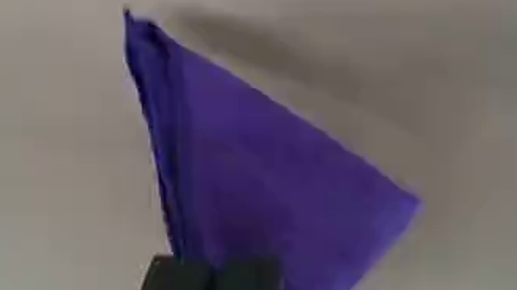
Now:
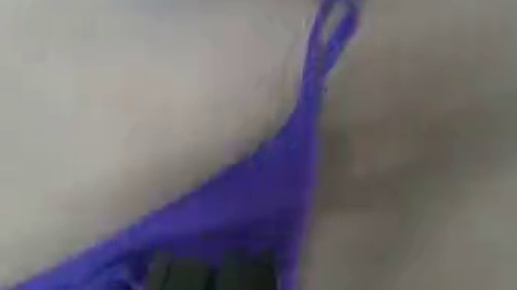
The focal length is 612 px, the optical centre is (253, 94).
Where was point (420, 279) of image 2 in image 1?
[363, 25]
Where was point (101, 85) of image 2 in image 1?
out of view
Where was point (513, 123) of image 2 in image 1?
out of view
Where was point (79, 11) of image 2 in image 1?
out of view
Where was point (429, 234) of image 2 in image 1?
[376, 1]
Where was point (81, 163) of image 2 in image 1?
out of view
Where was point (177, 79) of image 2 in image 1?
out of view
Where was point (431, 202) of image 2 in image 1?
out of view
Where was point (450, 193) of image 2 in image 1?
out of view
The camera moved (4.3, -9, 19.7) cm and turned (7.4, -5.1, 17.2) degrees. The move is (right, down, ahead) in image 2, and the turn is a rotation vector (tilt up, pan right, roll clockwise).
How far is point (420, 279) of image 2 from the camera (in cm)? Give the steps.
Same point in image 1: (363, 25)
Lens distortion: small
Without the rotation = (363, 25) rotated by (-7.4, 5.1, -17.2) degrees = (404, 65)
Disparity in y = 65 - 279 = -214 px
Pixels from centre = 65 - 94 = -29 px
Depth = (focal length * move down - pixels from centre * move ahead) / disparity = (612 * (-9) - (-29) * 19.7) / (-214) = (-5508 - (-571.3)) / (-214) = -4936.7 / (-214) = 23.1 cm
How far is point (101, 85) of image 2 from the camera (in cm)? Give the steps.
Same point in image 1: out of view, so can't triangulate
Estimated depth ≈ 22.0 cm
